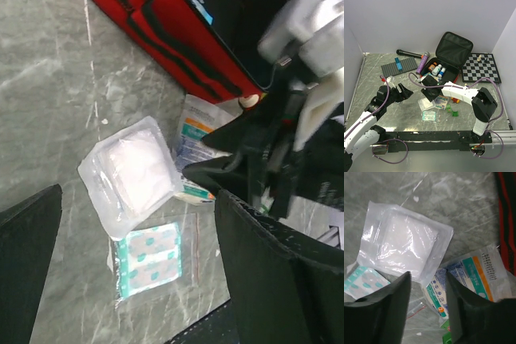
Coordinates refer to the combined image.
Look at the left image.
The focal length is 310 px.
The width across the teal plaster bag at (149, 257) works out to 8.3 cm.
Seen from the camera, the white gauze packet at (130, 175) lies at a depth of 32.7 cm.
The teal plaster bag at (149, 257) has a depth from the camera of 34.2 cm.
